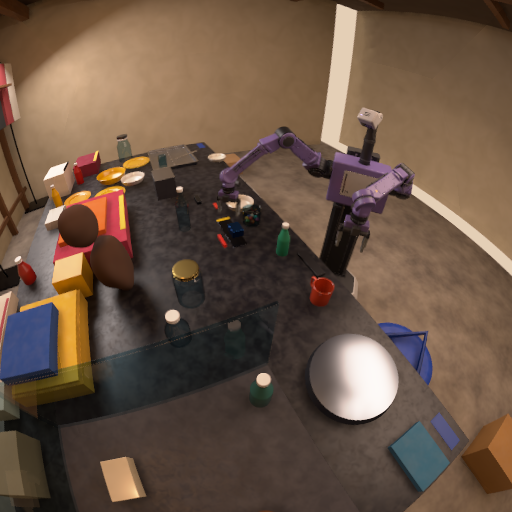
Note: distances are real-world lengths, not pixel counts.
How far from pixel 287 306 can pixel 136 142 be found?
383.5cm

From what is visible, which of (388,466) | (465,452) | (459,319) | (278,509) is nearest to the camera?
(278,509)

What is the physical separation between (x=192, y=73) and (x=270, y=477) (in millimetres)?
4517

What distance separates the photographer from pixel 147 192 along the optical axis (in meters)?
1.765

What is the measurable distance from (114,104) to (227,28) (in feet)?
6.892

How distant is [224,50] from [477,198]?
180.92 inches

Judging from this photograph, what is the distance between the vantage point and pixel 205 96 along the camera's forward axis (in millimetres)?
3632

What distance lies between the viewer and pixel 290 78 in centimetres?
397.8

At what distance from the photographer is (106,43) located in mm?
2384

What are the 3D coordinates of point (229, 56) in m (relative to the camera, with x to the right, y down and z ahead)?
(-0.422, -3.180, 3.319)

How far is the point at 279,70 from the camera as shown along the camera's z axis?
12.461ft

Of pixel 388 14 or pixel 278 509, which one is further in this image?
pixel 388 14

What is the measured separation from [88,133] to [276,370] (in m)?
4.150

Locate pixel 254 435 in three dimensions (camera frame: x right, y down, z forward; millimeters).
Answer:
(-5, 543, 664)

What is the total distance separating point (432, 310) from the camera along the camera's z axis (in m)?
2.008

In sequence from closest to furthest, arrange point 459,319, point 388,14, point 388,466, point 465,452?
point 388,466 < point 465,452 < point 459,319 < point 388,14

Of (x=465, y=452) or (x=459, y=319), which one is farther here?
(x=459, y=319)

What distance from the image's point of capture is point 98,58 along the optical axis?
2477 mm

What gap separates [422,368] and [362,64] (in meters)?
5.472

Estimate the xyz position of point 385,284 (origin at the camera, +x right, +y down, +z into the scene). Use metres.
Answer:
(1.215, 0.267, 2.244)

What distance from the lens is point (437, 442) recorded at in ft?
1.988

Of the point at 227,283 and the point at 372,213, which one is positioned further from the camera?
the point at 372,213

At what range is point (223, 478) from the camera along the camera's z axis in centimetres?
55.6
